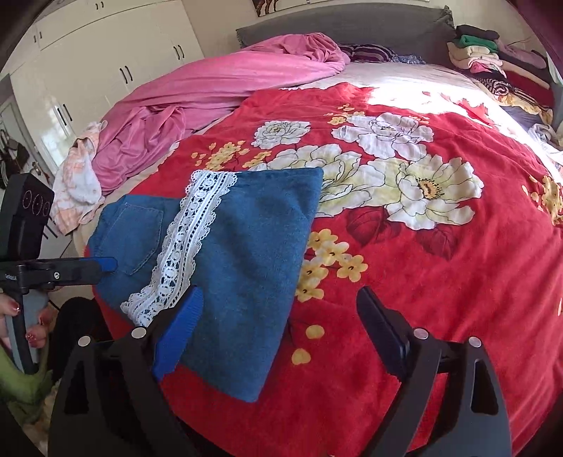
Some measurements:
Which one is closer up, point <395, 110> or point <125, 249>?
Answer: point <125, 249>
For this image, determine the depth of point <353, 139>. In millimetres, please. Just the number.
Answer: 293
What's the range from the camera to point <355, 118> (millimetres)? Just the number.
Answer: 340
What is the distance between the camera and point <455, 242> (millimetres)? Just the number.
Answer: 142
